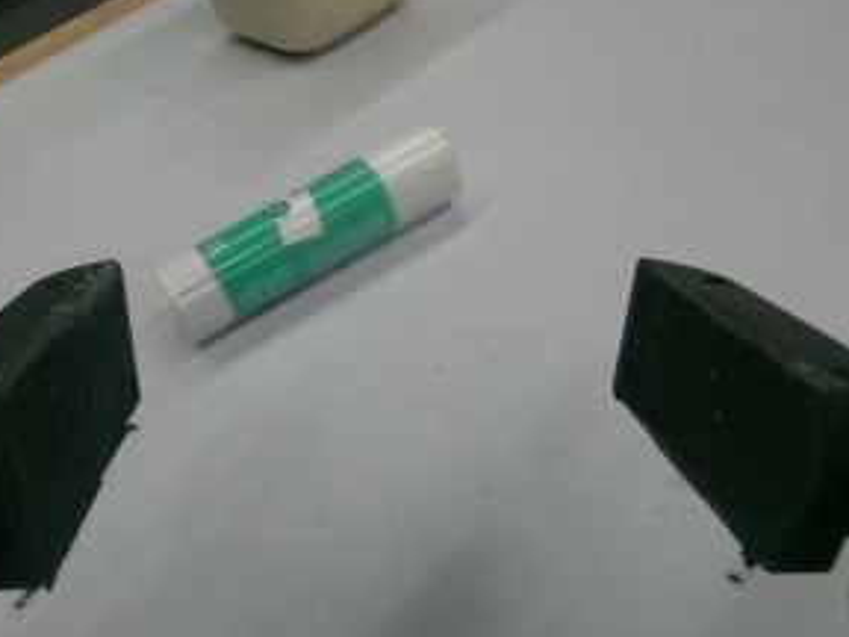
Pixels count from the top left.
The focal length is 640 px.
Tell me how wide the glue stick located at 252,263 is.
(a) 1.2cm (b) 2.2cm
b
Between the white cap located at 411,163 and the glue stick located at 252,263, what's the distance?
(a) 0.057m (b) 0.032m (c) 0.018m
a
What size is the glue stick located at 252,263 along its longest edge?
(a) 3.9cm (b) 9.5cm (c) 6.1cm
b
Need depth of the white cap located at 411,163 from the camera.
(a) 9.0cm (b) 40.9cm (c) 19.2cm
c
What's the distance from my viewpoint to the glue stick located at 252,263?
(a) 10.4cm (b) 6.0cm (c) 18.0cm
c
